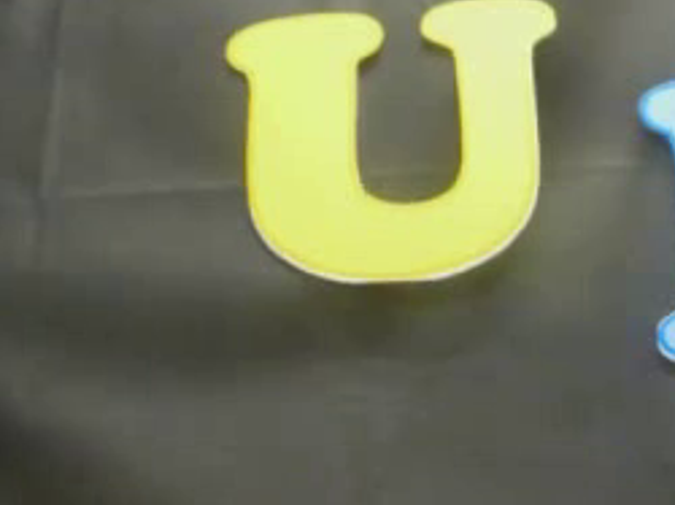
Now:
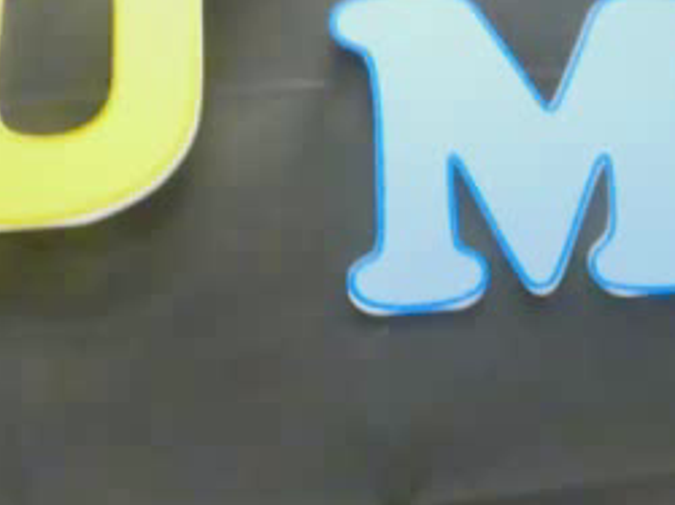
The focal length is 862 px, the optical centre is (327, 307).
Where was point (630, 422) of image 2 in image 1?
out of view
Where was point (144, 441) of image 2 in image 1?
[485, 466]
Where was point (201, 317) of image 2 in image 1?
[540, 361]
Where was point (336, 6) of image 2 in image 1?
[643, 94]
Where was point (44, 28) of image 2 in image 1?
[394, 107]
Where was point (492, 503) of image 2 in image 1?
out of view
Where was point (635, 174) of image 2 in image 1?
out of view
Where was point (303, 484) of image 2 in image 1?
out of view
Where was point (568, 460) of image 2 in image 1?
out of view
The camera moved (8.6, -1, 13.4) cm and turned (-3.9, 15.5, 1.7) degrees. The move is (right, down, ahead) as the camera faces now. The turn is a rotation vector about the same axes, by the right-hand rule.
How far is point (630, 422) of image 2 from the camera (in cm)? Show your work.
Same point in image 1: out of view, so can't triangulate
Depth by eye ~ 71.9 cm
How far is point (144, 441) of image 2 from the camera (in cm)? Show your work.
Same point in image 1: (485, 466)
Lens distortion: too large to triangulate
Depth by eye ~ 70.8 cm
